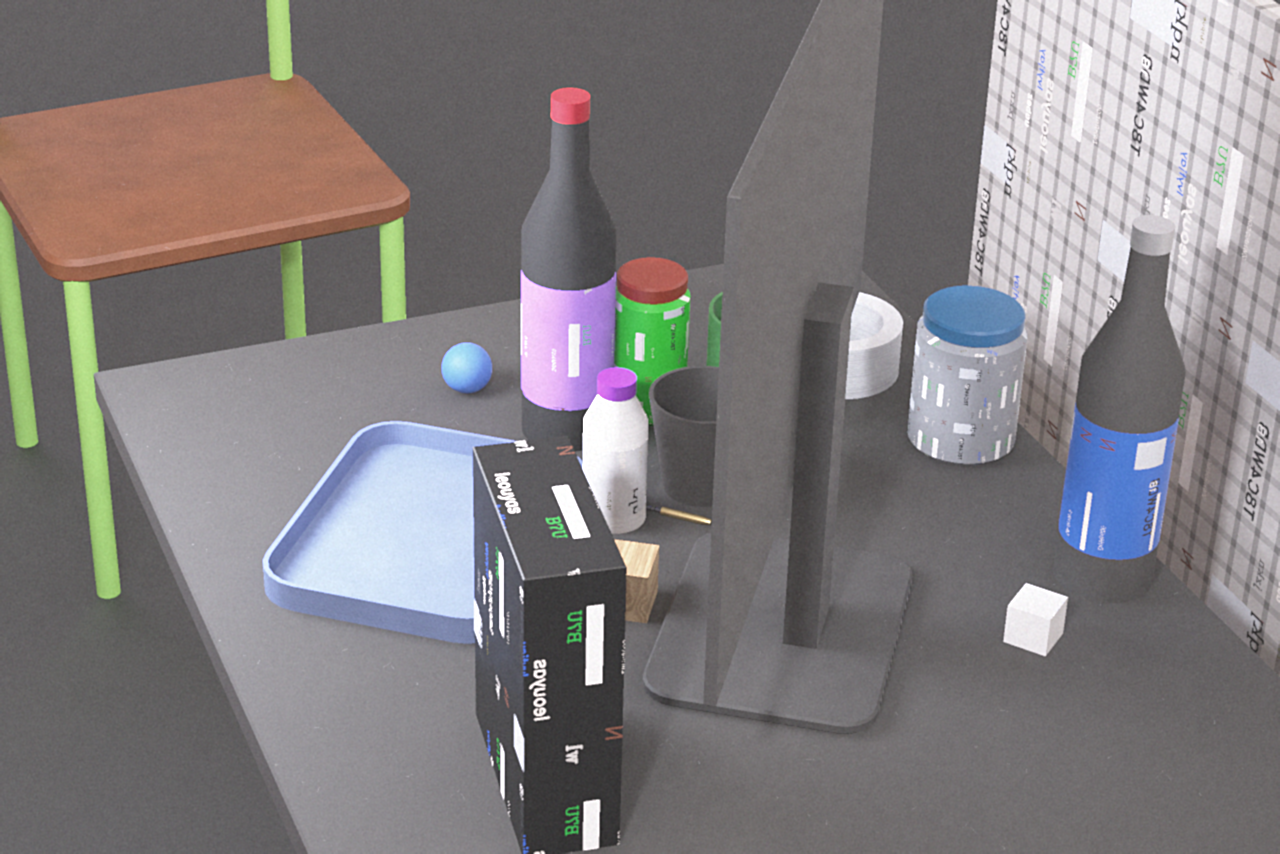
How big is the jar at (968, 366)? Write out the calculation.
Actual size ≈ 14.7 cm
Edge pixels: (957, 464), (977, 286)
Size in pixels = √((977 − 957)² + (464 − 286)²) = 179 px
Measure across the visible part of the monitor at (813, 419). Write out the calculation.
Actual size ≈ 52.3 cm
Edge pixels: (761, 720), (879, 47)
Size in pixels = √((879 − 761)² + (720 − 47)²) = 683 px
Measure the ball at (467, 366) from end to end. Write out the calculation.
Actual size ≈ 4.1 cm
Edge pixels: (467, 343), (467, 392)
Size in pixels = 392 − 343 = 49 px
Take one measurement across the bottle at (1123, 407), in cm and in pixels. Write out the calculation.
Actual size ≈ 7.4 cm
Edge pixels: (1076, 400), (1178, 416)
Size in pixels = √((1178 − 1076)² + (416 − 400)²) = 103 px
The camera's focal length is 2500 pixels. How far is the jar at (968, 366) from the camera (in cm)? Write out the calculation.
Depth = focal length × actual size / size in pixels = 2500 × 14.7 / 179 = 205.3 cm
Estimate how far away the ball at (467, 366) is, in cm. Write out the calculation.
Depth = focal length × actual size / size in pixels = 2500 × 4.1 / 49 = 209.2 cm
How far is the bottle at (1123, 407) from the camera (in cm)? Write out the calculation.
Depth = focal length × actual size / size in pixels = 2500 × 7.4 / 103 = 179.6 cm
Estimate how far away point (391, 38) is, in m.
4.53
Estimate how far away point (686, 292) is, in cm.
206.2
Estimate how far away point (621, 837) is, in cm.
165.4
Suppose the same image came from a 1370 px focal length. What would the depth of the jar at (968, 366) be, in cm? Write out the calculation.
Depth = focal length × actual size / size in pixels = 1370 × 14.7 / 179 = 112.5 cm
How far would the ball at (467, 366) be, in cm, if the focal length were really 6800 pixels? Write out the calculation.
Depth = focal length × actual size / size in pixels = 6800 × 4.1 / 49 = 569.0 cm
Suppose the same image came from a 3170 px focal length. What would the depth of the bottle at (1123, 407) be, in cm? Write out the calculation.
Depth = focal length × actual size / size in pixels = 3170 × 7.4 / 103 = 227.7 cm
